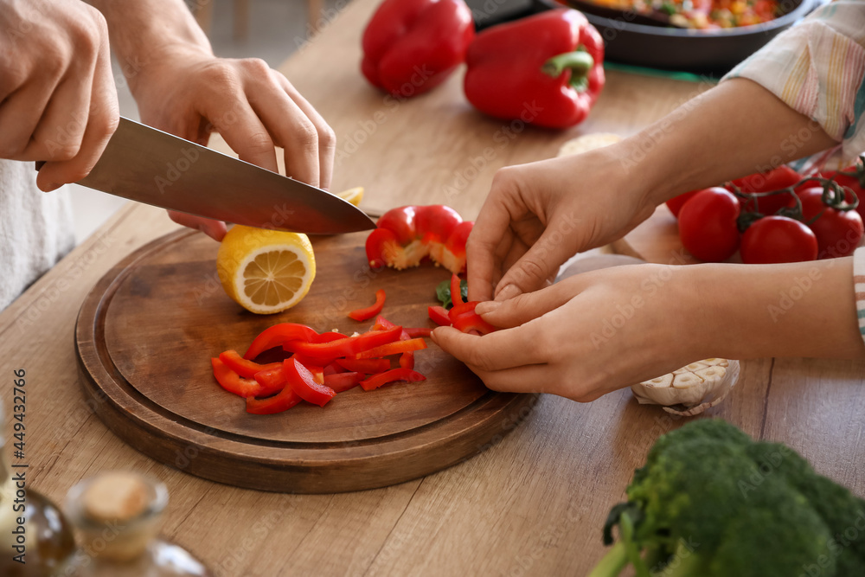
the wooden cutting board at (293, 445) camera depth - 57.4 centimetres.
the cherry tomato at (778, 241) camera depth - 71.0 centimetres.
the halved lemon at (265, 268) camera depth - 65.5 centimetres.
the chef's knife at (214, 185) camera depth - 63.7 centimetres.
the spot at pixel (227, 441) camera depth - 57.2 centimetres.
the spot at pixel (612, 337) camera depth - 56.2 centimetres.
